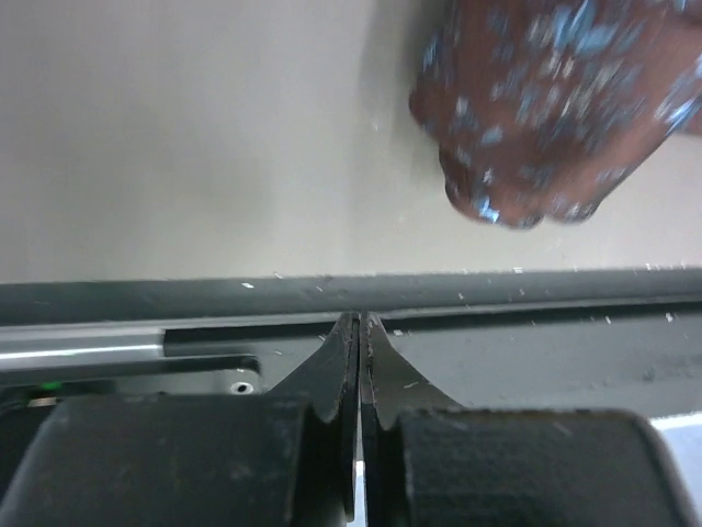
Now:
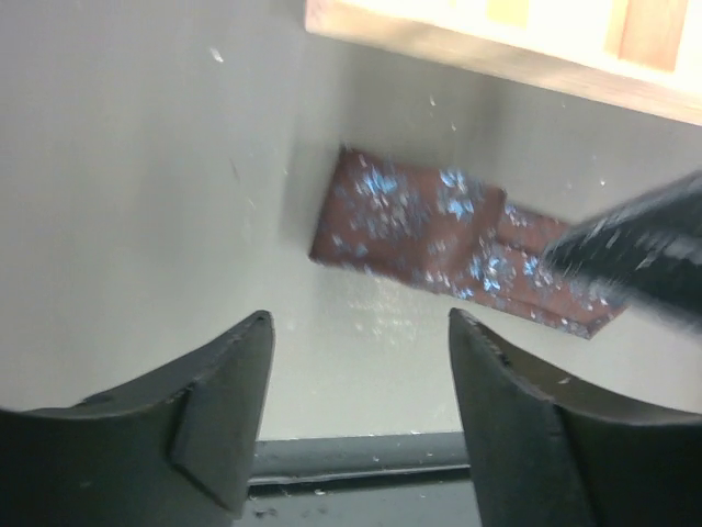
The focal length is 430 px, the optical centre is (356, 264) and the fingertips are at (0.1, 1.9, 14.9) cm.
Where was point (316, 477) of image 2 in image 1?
[391, 313]
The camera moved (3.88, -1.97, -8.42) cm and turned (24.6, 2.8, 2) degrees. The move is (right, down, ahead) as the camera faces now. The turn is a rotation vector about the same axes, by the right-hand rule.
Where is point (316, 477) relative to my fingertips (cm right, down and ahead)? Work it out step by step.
Same point in image 1: (391, 313)
Lens distortion: small
Corrected for the turn = (391, 313) rotated by (-24.6, -2.8, -2) degrees = (379, 522)
Shift in x = 379 − 316 = 63 px
Pixels from centre = 379 − 356 = 23 px
Depth = (focal length × move right − pixels from centre × move ahead) ÷ shift = (430 × 3.88 − 23 × (-8.42)) ÷ 63 = (1668.4 − (-193.66)) ÷ 63 = 1862.06 ÷ 63 = 29.6 cm
Right of the camera = (x − centre x) × depth ÷ focal length = (316 − 356) × 29.6 ÷ 430 = -2.8 cm
Down from the camera = (y − centre y) × depth ÷ focal length = (477 − 264) × 29.6 ÷ 430 = 14.7 cm
From the fingertips = (right, down, depth) − fingertips = (-2.8, 14.7, 29.6) − (0.1, 1.9, 14.9) = (-2.9, 12.8, 14.7) cm
Would closing now pinch that exact spot? no
